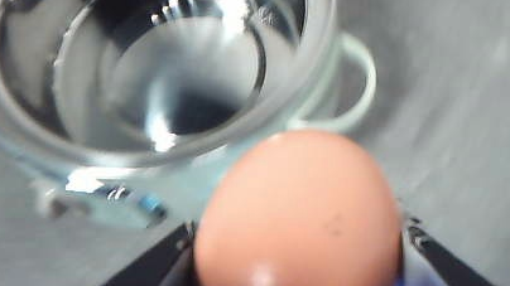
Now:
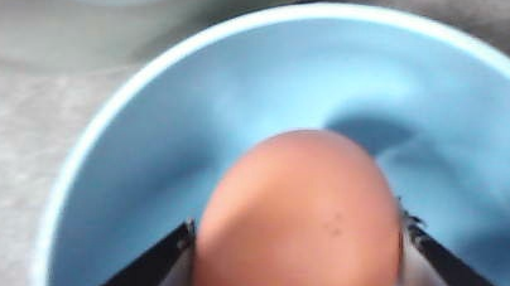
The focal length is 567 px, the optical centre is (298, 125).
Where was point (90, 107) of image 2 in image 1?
hidden
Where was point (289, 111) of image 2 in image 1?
hidden
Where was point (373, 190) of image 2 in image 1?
moved
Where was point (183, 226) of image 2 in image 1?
on the gripper
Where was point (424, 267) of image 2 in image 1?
on the gripper
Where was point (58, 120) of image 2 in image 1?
hidden
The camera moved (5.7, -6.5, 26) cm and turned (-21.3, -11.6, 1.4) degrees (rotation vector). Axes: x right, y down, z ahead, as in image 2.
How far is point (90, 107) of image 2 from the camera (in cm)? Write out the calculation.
In image 1: hidden, so can't triangulate
Depth ≈ 18.5 cm
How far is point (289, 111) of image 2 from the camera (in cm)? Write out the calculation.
In image 1: hidden, so can't triangulate
Depth ≈ 14.6 cm
